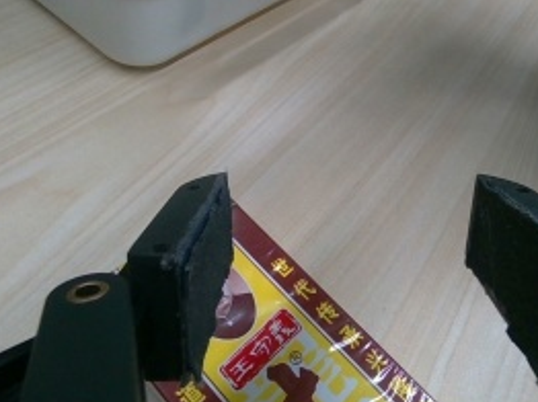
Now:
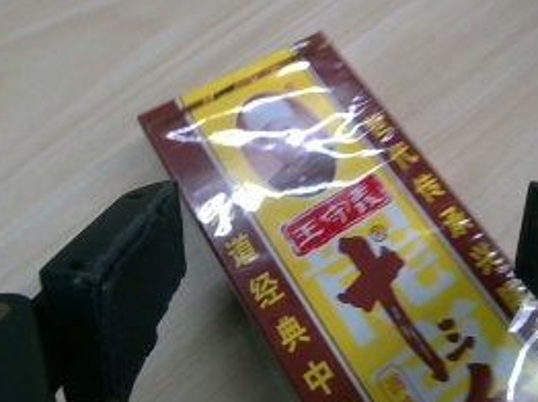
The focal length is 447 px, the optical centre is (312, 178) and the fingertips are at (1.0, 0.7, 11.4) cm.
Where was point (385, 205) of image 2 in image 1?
[297, 333]
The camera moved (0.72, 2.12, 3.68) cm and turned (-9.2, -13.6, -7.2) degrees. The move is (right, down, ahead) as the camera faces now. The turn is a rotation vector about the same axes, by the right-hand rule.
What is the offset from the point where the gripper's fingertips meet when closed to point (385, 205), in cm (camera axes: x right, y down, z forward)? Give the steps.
Same point in image 1: (297, 333)
Lens distortion: small
With the camera's turn undone = (297, 333) rotated by (9.2, 13.6, 7.2) degrees = (388, 261)
Disparity in y = 261 - 205 = 56 px
Pixels from centre = 261 - 178 = 83 px
Depth = (focal length * move down - pixels from centre * move ahead) / disparity = (447 * 2.12 - 83 * 3.68) / 56 = (947.64 - 305.44) / 56 = 642.2 / 56 = 11.5 cm
Right of the camera = (x - centre x) * depth / focal length = (385 - 312) * 11.5 / 447 = 1.9 cm
Down from the camera = (y - centre y) * depth / focal length = (205 - 178) * 11.5 / 447 = 0.7 cm
From the fingertips = (right, down, depth) - fingertips = (1.9, 0.7, 11.5) - (1.0, 0.7, 11.4) = (0.9, 0.0, 0.1) cm
Would the fingertips close on that exact spot? yes
